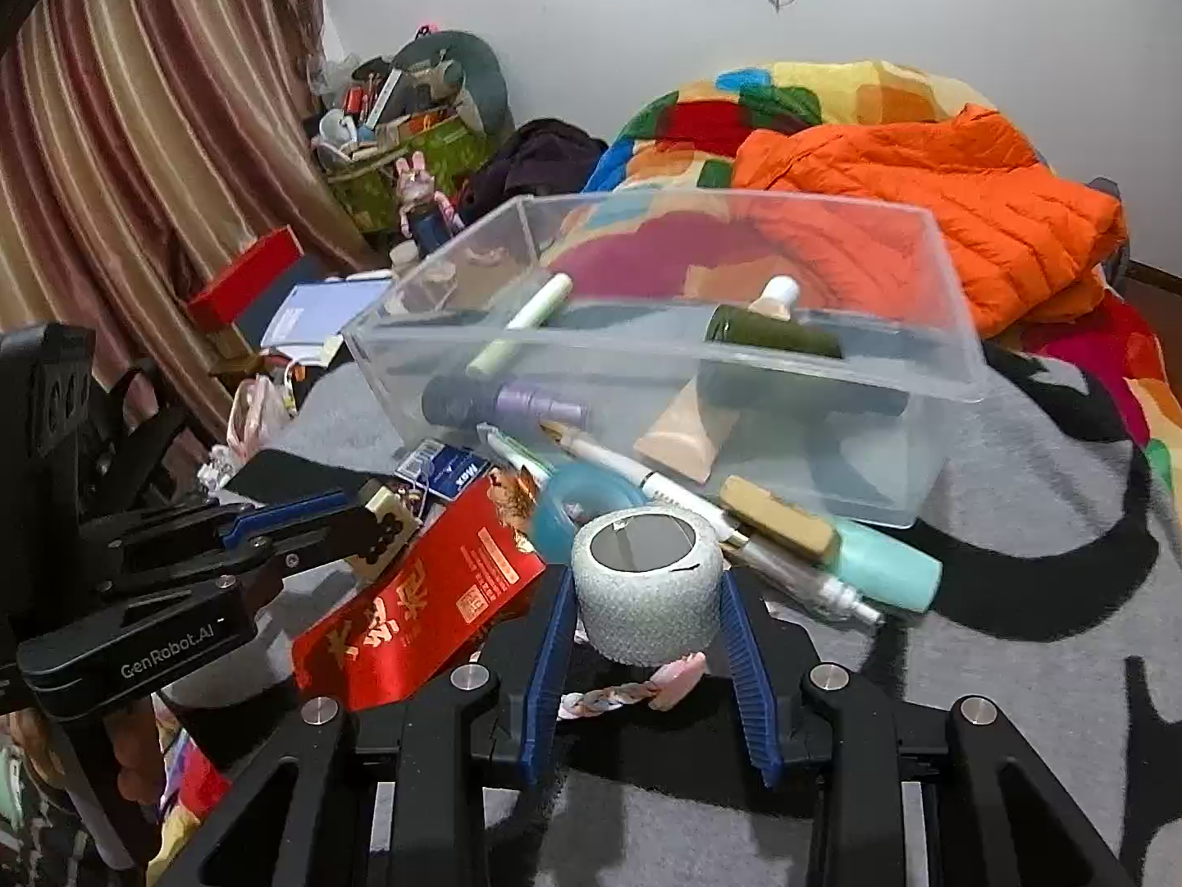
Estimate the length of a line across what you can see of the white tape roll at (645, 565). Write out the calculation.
Actual size ≈ 4.1 cm
Edge pixels: (639, 507), (662, 664)
Apparent size = √((662 - 639)² + (664 - 507)²) = 159 px
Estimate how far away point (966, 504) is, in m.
0.18
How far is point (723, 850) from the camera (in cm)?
11.0
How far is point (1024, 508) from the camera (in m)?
0.17
